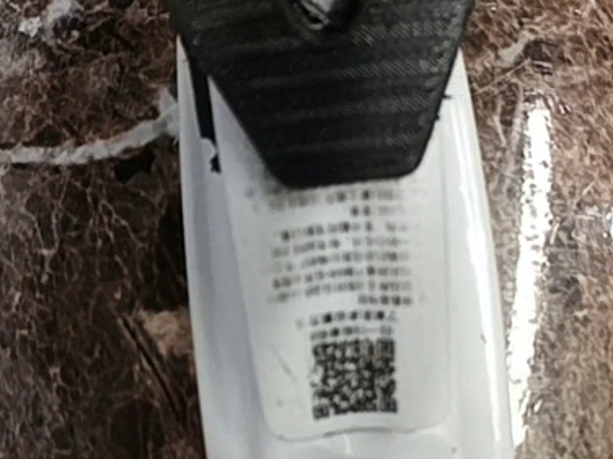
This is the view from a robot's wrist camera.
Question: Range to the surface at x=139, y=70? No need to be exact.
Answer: Relative to the camera, the surface at x=139, y=70 sits at a depth of 11 centimeters.

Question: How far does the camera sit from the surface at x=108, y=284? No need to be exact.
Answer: The depth at the surface at x=108, y=284 is 10 centimeters.

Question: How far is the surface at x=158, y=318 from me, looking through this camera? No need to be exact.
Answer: Judging by eye, the surface at x=158, y=318 is 10 centimeters from the camera.

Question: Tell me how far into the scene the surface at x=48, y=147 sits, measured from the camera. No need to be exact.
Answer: The picture puts the surface at x=48, y=147 at a depth of 11 centimeters.

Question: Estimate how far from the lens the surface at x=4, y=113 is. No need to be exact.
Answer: Judging by eye, the surface at x=4, y=113 is 11 centimeters from the camera.

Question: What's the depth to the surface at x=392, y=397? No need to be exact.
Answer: From the lens, the surface at x=392, y=397 is about 6 centimeters away.

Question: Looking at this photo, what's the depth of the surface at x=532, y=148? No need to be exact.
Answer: The surface at x=532, y=148 has a depth from the camera of 10 centimeters.

